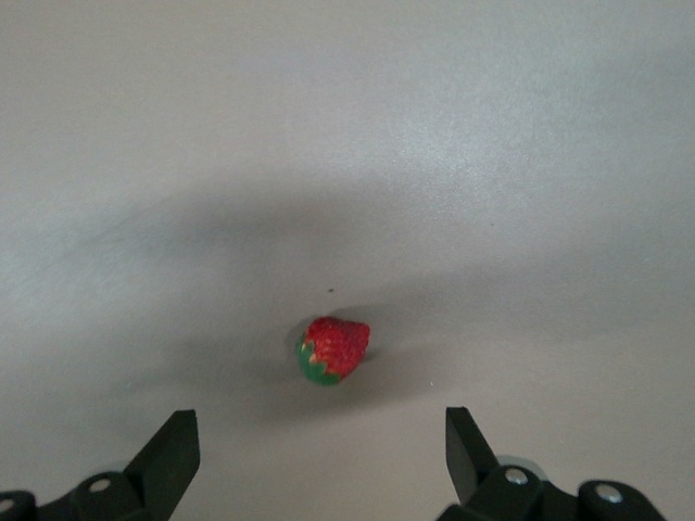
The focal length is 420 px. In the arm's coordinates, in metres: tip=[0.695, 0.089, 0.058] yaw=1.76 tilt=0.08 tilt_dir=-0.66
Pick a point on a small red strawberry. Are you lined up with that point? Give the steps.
Small red strawberry: at (331, 346)
Going straight down, the gripper lands at: (331, 373)
Gap right in the image: about -0.001 m
Gap up in the image: about 0.012 m
Image right, in the arm's axes = (cos(yaw), sin(yaw)) = (cos(1.76), sin(1.76)) = (-0.188, 0.982)
Image up, in the arm's axes = (-sin(yaw), cos(yaw)) = (-0.982, -0.188)
Move = gap right * image right + gap up * image up = -0.001 * (-0.188, 0.982) + 0.012 * (-0.982, -0.188) = (-0.012, -0.003) m
New position = tip + move = (0.695, 0.089) + (-0.012, -0.003) = (0.683, 0.086) m
Length of the move = sqrt((-0.012)^2 + (-0.003)^2) = 0.012 m
Lined up (within 0.02 m)? 0.012 < 0.02, so yes
